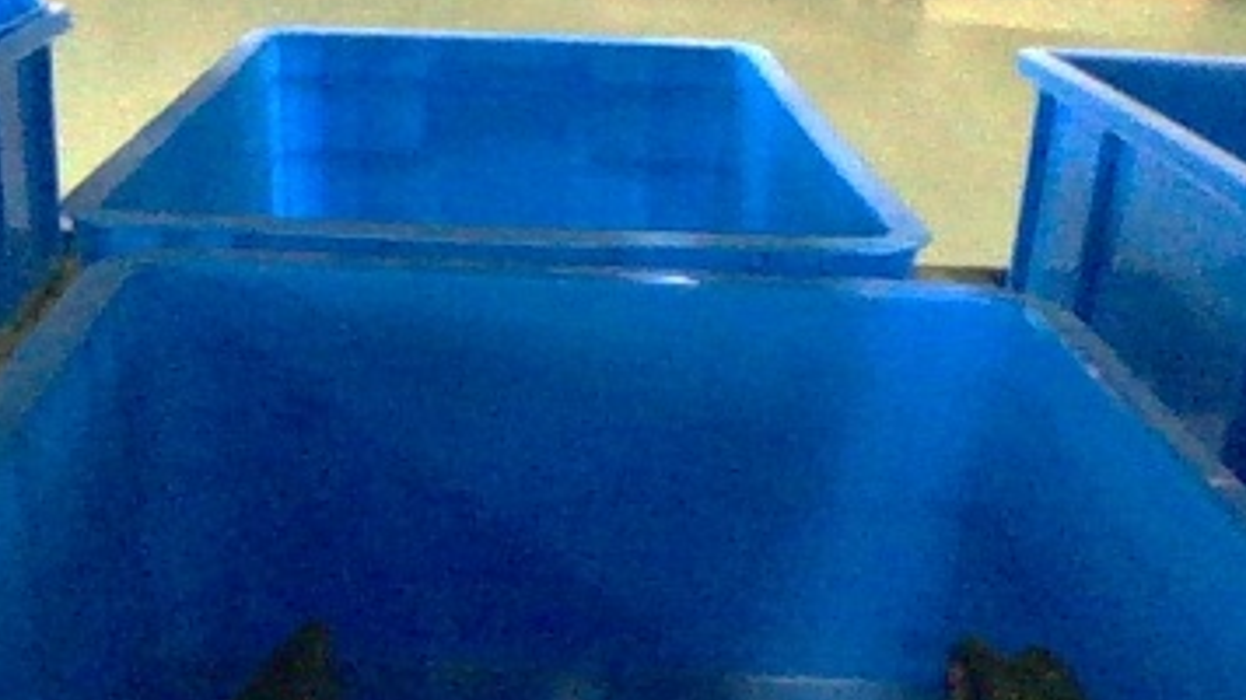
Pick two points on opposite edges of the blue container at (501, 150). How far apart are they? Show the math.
True size ~ 31.6 cm
Opposite edges: (136, 141), (860, 160)
Size in the image = sqrt((860 - 136)**2 + (160 - 141)**2) = 724 px
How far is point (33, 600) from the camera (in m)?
0.37
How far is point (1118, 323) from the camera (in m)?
0.76
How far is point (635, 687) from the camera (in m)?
0.52
